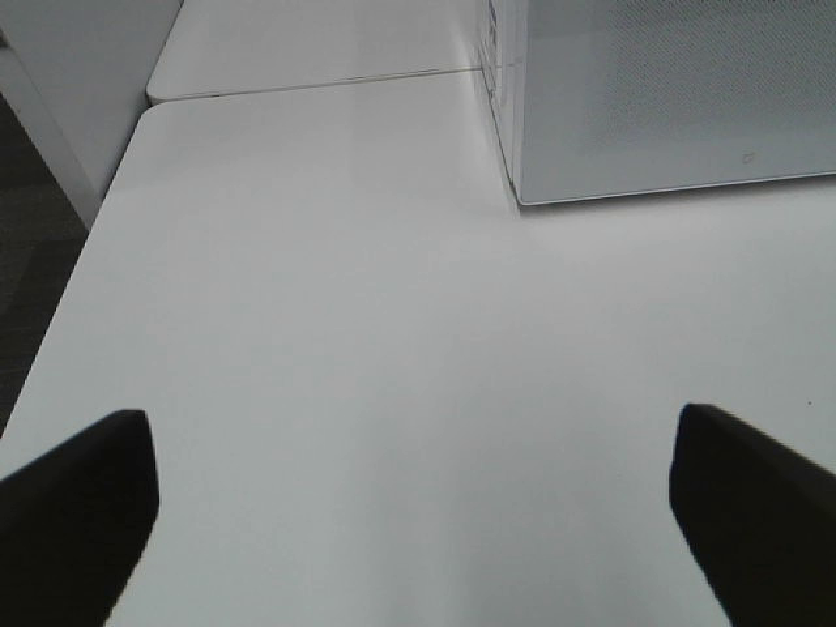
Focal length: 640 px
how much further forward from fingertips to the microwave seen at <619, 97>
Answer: 37.2 centimetres
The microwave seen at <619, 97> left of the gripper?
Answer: No
